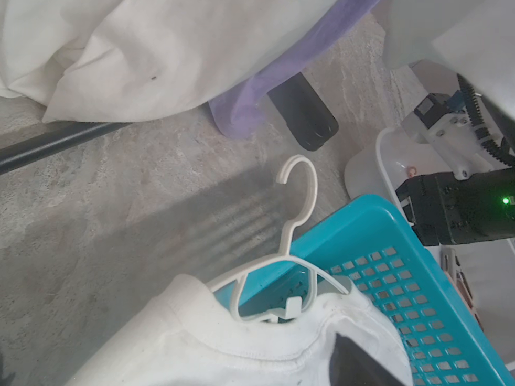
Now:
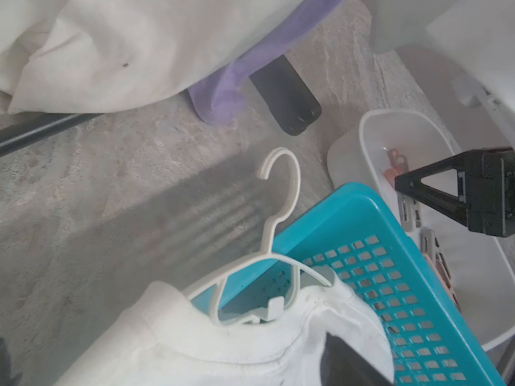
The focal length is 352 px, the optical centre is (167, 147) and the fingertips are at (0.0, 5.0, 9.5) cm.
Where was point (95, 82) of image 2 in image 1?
[125, 93]
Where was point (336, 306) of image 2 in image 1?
[353, 315]
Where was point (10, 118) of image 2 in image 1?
[43, 126]
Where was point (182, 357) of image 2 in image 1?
[204, 348]
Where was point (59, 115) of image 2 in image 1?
[90, 124]
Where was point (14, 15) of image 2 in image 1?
[52, 33]
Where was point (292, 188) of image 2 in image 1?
[309, 195]
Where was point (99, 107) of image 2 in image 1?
[128, 117]
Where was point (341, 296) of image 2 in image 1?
[358, 305]
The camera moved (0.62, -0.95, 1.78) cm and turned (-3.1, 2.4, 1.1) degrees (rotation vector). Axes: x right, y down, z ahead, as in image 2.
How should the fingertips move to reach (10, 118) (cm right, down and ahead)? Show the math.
Match in image 1: (43, 126)
Lens distortion: small
With the camera's turn undone = (43, 126) rotated by (3.1, -2.4, -1.1) degrees = (25, 109)
Shift in x = 25 - 10 = 15 px
Pixels from centre = 25 - 167 = -142 px
Depth = (focal length * move right - pixels from centre * move ahead) / shift = (352 * 0.62 - (-142) * 1.78) / 15 = (218.24 - (-252.76)) / 15 = 471 / 15 = 31.4 cm
Right of the camera = (x - centre x) * depth / focal length = (10 - 167) * 31.4 / 352 = -14.0 cm
Down from the camera = (y - centre y) * depth / focal length = (118 - 147) * 31.4 / 352 = -2.6 cm
Offset = (right, down, depth) - fingertips = (-14.0, -2.6, 31.4) - (0.0, 5.0, 9.5) = (-14.0, -7.6, 21.9) cm
If I closed now, would that point be between the fingertips? no
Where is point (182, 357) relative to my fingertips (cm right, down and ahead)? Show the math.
Match in image 1: (204, 348)
Lens distortion: small
With the camera's turn undone = (204, 348) rotated by (3.1, -2.4, -1.1) degrees = (192, 322)
Shift in y = 322 - 357 = -35 px
Pixels from centre = 322 - 147 = 175 px
Depth = (focal length * move down - pixels from centre * move ahead) / shift = (352 * (-0.95) - 175 * 1.78) / (-35) = (-334.4 - 311.5) / (-35) = -645.9 / (-35) = 18.5 cm
Right of the camera ~ 0.8 cm
Down from the camera ~ 10.3 cm
Offset = (right, down, depth) - fingertips = (0.8, 10.3, 18.5) - (0.0, 5.0, 9.5) = (0.8, 5.3, 9.0) cm
If I closed now, would that point be between the fingertips? no
